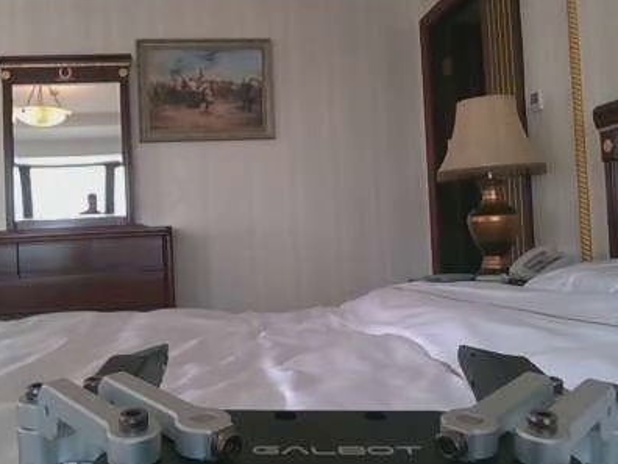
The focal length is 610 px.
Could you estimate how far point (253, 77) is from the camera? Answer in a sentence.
Point (253, 77) sits about 3.6 metres away.

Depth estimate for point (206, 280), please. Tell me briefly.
Close to 3.6 metres.

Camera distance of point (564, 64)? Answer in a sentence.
Its depth is about 2.4 metres.

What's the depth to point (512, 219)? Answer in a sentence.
Point (512, 219) sits about 2.5 metres away.

